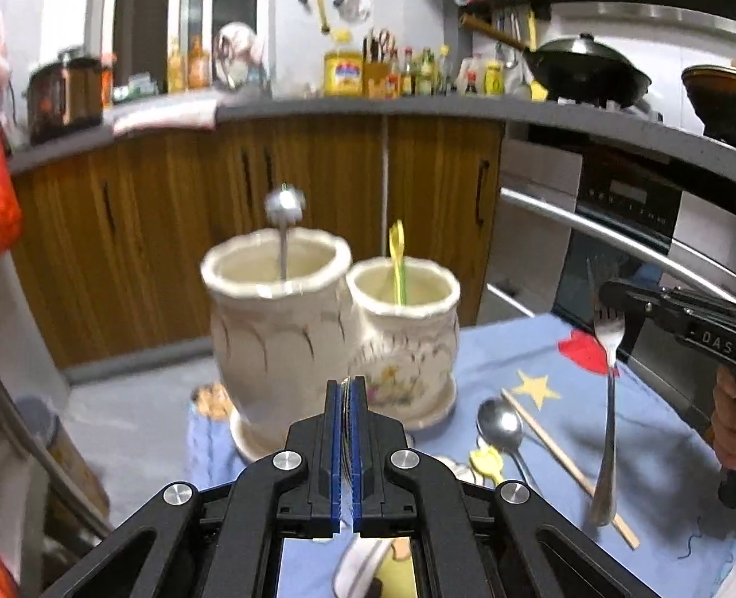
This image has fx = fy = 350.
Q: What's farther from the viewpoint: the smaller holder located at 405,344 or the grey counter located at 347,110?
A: The grey counter
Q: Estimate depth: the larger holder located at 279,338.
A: 0.171 meters
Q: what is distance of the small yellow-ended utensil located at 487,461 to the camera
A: 0.241 meters
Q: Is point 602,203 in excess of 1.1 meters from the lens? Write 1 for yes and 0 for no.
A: 0
